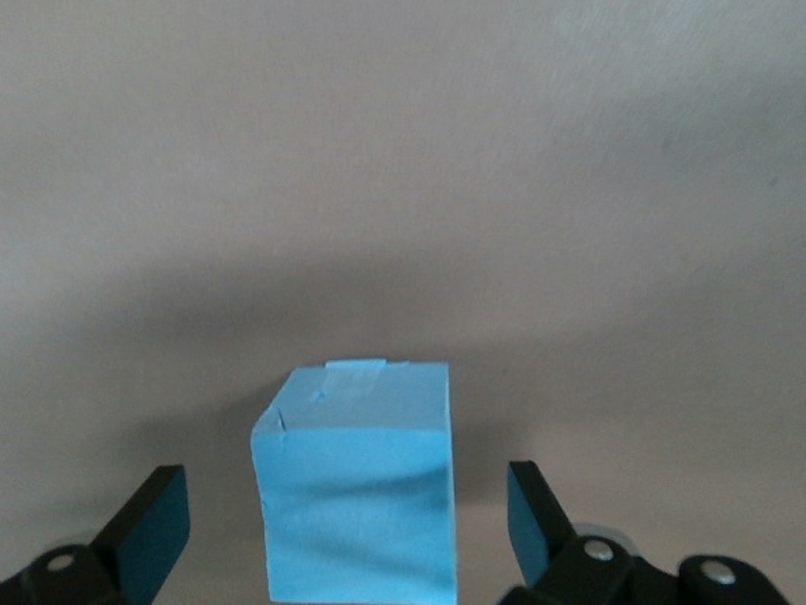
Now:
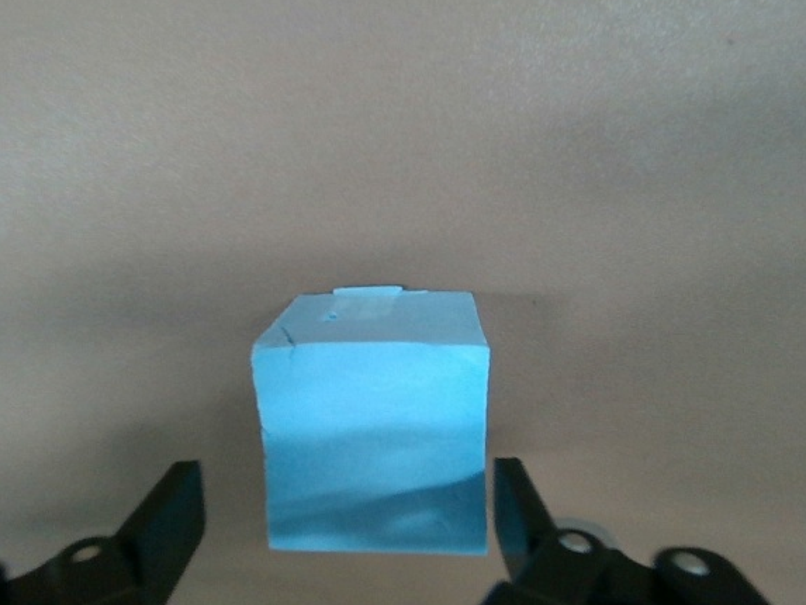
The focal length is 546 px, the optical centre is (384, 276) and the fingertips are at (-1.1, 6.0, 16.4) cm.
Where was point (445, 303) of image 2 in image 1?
[421, 377]
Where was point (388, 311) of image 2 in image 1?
[371, 389]
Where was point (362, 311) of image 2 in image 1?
[348, 389]
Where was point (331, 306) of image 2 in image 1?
[322, 382]
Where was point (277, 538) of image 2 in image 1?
[277, 591]
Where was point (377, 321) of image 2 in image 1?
[360, 401]
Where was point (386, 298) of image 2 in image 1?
[370, 373]
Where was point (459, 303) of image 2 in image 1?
[434, 377]
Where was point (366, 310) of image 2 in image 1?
[351, 387]
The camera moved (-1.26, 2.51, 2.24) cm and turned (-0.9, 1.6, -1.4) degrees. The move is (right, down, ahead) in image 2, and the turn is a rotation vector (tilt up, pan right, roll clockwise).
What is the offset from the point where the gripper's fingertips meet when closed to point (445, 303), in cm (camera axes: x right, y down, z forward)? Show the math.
Same point in image 1: (421, 377)
Lens distortion: small
With the camera's turn undone = (421, 377) rotated by (0.9, -1.6, 1.4) degrees = (403, 369)
Parallax in y = 369 - 303 = 66 px
Pixels from centre = 369 - 276 = 93 px
Depth = (focal length * move down - pixels from centre * move ahead) / parallax = (546 * 2.51 - 93 * 2.24) / 66 = (1370.46 - 208.32) / 66 = 1162.14 / 66 = 17.6 cm
Right of the camera = (x - centre x) * depth / focal length = (445 - 384) * 17.6 / 546 = 2.0 cm
Down from the camera = (y - centre y) * depth / focal length = (303 - 276) * 17.6 / 546 = 0.9 cm
From the fingertips = (right, down, depth) - fingertips = (2.0, 0.9, 17.6) - (-1.1, 6.0, 16.4) = (3.1, -5.1, 1.2) cm
If I closed now, would that point be between the fingertips? no
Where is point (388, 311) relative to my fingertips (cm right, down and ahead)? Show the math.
Same point in image 1: (371, 389)
Lens distortion: small
With the camera's turn undone = (371, 389) rotated by (0.9, -1.6, 1.4) degrees = (353, 380)
Parallax in y = 380 - 311 = 69 px
Pixels from centre = 380 - 276 = 104 px
Depth = (focal length * move down - pixels from centre * move ahead) / parallax = (546 * 2.51 - 104 * 2.24) / 69 = (1370.46 - 232.96) / 69 = 1137.5 / 69 = 16.5 cm
Right of the camera = (x - centre x) * depth / focal length = (388 - 384) * 16.5 / 546 = 0.1 cm
Down from the camera = (y - centre y) * depth / focal length = (311 - 276) * 16.5 / 546 = 1.1 cm
From the fingertips = (right, down, depth) - fingertips = (0.1, 1.1, 16.5) - (-1.1, 6.0, 16.4) = (1.2, -4.9, 0.1) cm
If I closed now, would that point be between the fingertips? no
